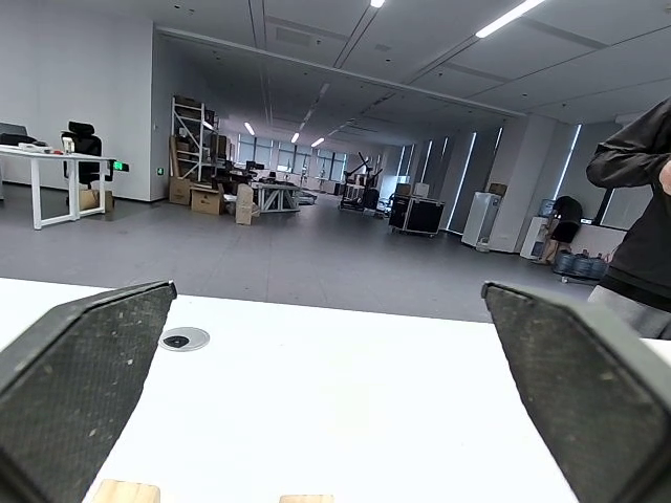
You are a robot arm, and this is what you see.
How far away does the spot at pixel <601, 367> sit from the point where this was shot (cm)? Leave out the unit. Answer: 6.5
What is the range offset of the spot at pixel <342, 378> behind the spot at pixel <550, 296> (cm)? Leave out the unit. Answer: 29.8
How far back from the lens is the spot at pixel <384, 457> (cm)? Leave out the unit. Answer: 28.1
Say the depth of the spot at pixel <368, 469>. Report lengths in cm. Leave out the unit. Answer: 26.7
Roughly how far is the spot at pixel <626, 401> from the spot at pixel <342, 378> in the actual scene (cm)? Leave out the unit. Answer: 33.1
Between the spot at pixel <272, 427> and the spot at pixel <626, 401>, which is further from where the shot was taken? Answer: spot at pixel <272, 427>
